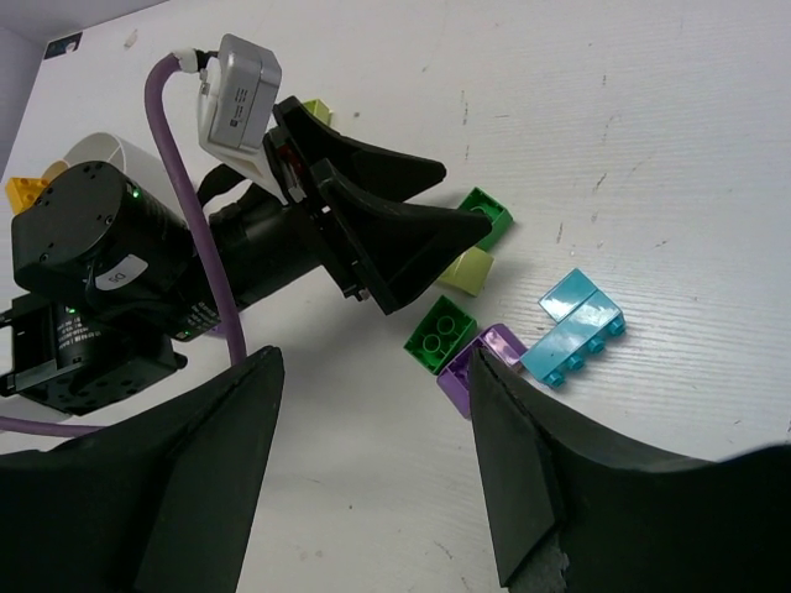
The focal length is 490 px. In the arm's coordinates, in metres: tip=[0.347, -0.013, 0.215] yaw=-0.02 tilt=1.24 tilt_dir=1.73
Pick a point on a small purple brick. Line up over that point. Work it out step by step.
Small purple brick: pixel (498, 339)
Spot straight below the gripper: (526, 412)
Offset right in the picture ~ -0.010 m
Offset up in the picture ~ 0.047 m
Picture right, in the arm's axes = (cos(yaw), sin(yaw)) = (cos(-0.02), sin(-0.02)) = (1.000, -0.020)
Picture up, in the arm's axes = (-sin(yaw), cos(yaw)) = (0.020, 1.000)
Move = offset right * picture right + offset up * picture up = -0.010 * (1.000, -0.020) + 0.047 * (0.020, 1.000) = (-0.009, 0.047) m
Goal = tip + move = (0.347, -0.013) + (-0.009, 0.047) = (0.338, 0.034) m
Length of the move = sqrt((-0.009)**2 + 0.047**2) = 0.048 m
Lined up already (within 0.02 m)? 0.048 >= 0.02, so no
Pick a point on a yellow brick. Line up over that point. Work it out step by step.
Yellow brick: pixel (22, 190)
Spot straight below the gripper: (526, 412)
Offset right in the picture ~ -0.399 m
Offset up in the picture ~ 0.194 m
Picture right, in the arm's axes = (cos(yaw), sin(yaw)) = (cos(-0.02), sin(-0.02)) = (1.000, -0.020)
Picture up, in the arm's axes = (-sin(yaw), cos(yaw)) = (0.020, 1.000)
Move = offset right * picture right + offset up * picture up = -0.399 * (1.000, -0.020) + 0.194 * (0.020, 1.000) = (-0.395, 0.202) m
Goal = tip + move = (0.347, -0.013) + (-0.395, 0.202) = (-0.048, 0.189) m
Length of the move = sqrt((-0.395)**2 + 0.202**2) = 0.444 m
Lined up already (within 0.02 m)? 0.444 >= 0.02, so no
